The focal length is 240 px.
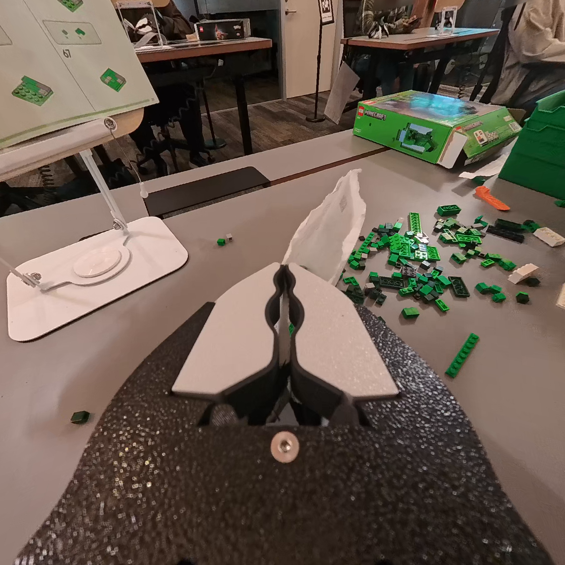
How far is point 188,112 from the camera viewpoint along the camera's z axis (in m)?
1.387

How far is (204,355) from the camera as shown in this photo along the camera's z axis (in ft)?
0.242

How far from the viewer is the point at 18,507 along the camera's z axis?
0.185 meters

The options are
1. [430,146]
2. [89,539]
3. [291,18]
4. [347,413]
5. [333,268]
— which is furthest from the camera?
[291,18]

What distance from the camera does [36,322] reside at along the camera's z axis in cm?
29.3

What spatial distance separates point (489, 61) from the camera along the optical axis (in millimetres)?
1519

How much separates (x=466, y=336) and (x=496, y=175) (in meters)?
0.449

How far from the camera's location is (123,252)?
36.7cm

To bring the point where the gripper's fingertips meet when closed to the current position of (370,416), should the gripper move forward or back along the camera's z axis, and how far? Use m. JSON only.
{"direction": "back", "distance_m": 0.085}

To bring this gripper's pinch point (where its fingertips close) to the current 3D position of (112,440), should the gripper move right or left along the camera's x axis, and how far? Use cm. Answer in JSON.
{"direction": "left", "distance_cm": 3.9}

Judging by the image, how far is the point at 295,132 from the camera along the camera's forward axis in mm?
2751

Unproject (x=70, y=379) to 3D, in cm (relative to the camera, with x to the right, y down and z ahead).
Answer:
(-22.3, 10.2, 24.9)

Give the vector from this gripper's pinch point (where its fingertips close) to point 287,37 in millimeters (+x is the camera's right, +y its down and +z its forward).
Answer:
(73, -3324, 3078)

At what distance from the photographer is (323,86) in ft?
12.858

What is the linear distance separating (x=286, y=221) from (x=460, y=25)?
562.6 cm

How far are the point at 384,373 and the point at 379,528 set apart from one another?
0.035m

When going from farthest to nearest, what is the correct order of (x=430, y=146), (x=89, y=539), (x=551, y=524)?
(x=430, y=146)
(x=551, y=524)
(x=89, y=539)

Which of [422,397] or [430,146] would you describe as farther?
[430,146]

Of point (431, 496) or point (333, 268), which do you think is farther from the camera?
point (333, 268)

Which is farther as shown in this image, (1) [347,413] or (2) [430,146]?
(2) [430,146]

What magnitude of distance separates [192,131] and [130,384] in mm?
2281

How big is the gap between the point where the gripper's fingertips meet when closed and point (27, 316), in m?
0.362

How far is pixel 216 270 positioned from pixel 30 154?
0.216 metres

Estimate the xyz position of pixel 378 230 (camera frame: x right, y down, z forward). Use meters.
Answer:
(0.156, -0.084, 0.385)

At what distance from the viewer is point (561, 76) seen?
4.576 feet

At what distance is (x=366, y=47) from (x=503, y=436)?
303.4cm

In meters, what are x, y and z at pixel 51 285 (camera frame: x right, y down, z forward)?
(-0.320, 0.004, 0.327)
